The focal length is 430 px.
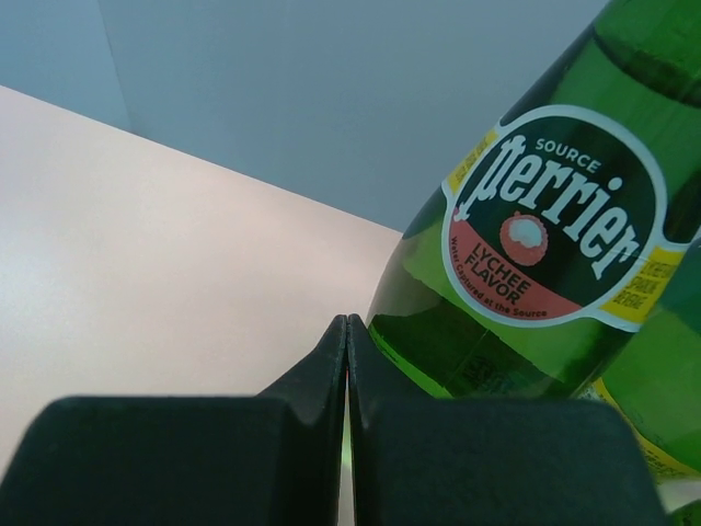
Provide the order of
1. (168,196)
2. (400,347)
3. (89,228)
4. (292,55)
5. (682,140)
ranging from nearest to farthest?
(682,140), (400,347), (89,228), (168,196), (292,55)

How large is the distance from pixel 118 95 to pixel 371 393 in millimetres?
907

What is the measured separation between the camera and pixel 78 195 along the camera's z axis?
21.9 centimetres

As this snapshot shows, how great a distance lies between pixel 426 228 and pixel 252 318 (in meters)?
0.108

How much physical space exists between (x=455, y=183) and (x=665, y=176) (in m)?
0.042

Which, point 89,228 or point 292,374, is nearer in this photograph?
point 292,374

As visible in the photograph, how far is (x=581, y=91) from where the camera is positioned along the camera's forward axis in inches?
3.28

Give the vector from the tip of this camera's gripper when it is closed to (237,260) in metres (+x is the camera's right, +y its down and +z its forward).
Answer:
(-0.054, -0.023, 0.062)

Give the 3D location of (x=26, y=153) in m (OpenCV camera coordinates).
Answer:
(-0.175, -0.062, 0.230)

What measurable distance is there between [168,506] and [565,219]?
0.083 metres

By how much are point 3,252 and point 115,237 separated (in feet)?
0.149

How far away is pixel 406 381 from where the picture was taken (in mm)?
88

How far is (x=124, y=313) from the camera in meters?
0.183

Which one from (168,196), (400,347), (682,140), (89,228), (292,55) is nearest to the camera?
(682,140)

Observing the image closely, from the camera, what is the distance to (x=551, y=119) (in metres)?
0.086

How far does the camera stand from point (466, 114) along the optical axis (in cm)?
44.3

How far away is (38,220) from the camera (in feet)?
0.671

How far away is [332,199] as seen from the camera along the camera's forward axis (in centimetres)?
63.8

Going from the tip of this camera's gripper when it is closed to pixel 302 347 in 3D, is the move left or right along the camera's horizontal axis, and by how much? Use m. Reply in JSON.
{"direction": "left", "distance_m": 0.020}

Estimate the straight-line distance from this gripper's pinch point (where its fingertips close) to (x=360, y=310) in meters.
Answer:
0.057

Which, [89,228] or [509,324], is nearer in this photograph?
[509,324]

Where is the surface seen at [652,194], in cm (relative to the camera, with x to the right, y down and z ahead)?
(5.7, -1.4, 8.0)

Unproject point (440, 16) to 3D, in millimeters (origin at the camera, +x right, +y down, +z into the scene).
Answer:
(85, -238, 405)

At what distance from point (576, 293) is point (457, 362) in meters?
0.031

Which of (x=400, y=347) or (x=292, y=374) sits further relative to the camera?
(x=400, y=347)

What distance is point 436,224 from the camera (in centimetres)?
10.8

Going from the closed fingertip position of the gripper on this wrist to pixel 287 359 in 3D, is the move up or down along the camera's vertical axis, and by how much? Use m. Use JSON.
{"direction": "down", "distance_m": 0.020}
